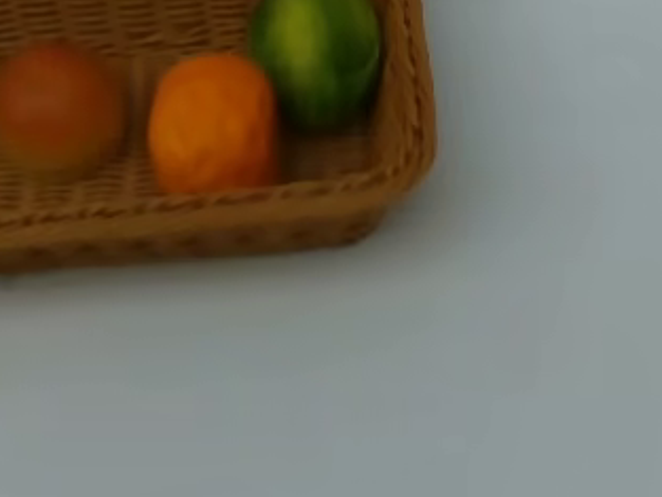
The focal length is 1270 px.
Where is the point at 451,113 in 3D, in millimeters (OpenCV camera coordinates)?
(60, -68, 636)

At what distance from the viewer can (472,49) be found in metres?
0.662

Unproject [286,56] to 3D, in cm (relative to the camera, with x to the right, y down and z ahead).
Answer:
(-2.0, -8.8, 57.9)

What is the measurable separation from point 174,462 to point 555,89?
0.267m

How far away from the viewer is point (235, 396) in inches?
21.55

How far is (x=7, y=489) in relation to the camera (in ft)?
1.742

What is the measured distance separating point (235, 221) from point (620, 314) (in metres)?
0.171

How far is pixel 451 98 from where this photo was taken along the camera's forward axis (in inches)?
25.29

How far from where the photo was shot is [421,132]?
21.45 inches

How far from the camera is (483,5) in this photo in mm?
681

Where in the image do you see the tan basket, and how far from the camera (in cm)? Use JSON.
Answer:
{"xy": [81, 229], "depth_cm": 52.8}

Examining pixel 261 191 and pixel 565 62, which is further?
pixel 565 62

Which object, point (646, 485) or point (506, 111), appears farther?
point (506, 111)

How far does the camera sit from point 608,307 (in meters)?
0.555

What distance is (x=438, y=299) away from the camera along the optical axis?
56.7cm

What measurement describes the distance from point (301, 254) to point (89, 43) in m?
0.177

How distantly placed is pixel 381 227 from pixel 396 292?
0.039 meters

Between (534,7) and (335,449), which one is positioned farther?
(534,7)
